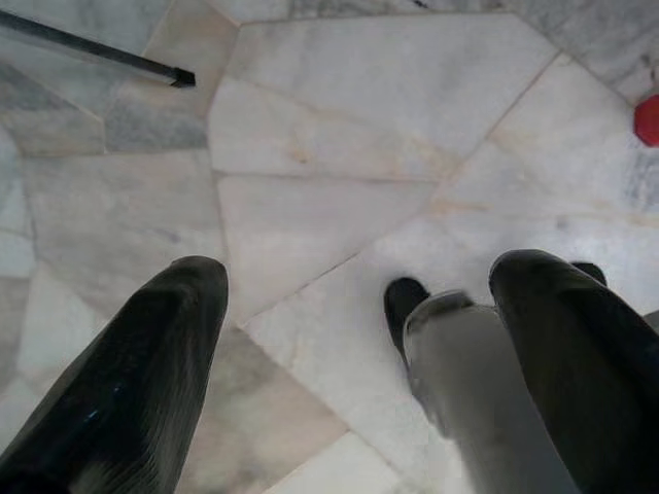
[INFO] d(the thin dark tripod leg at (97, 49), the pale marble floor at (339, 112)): 33.2 cm
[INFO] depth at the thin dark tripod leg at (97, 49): 53.5 cm
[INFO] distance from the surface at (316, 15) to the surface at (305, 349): 50.9 cm
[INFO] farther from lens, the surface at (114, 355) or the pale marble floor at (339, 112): the pale marble floor at (339, 112)
